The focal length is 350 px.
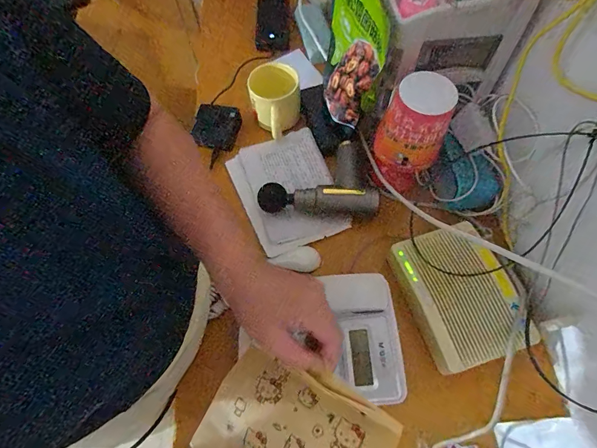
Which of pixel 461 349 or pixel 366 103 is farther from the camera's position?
pixel 366 103

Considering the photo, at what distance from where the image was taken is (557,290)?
1.410 feet

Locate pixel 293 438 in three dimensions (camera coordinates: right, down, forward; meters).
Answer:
(-0.004, 0.182, 0.301)

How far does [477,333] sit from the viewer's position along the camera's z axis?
0.445 m

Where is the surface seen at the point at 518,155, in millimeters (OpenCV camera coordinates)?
(287, -89, 462)

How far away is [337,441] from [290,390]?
5.8cm

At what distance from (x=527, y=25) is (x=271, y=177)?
40.2cm

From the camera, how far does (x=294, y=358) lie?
11.95 inches

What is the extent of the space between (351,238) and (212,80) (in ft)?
2.646

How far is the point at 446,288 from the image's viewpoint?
1.542 ft

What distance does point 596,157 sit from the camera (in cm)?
36.6

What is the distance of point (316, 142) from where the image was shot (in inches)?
25.03

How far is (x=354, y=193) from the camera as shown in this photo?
0.534 meters

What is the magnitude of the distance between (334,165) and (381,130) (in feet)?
0.463

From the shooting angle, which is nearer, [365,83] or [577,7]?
[577,7]

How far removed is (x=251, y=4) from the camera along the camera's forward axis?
935 millimetres

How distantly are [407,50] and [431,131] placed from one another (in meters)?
0.107

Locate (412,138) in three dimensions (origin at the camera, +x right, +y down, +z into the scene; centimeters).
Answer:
(14.9, -11.2, 46.4)

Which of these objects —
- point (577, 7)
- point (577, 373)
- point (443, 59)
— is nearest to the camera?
point (577, 7)

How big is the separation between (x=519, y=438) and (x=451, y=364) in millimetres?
265

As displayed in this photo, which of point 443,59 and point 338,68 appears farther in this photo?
point 338,68

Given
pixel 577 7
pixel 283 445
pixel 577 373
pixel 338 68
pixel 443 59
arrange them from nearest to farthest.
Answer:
pixel 283 445
pixel 577 7
pixel 577 373
pixel 443 59
pixel 338 68

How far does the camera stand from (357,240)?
0.564 m
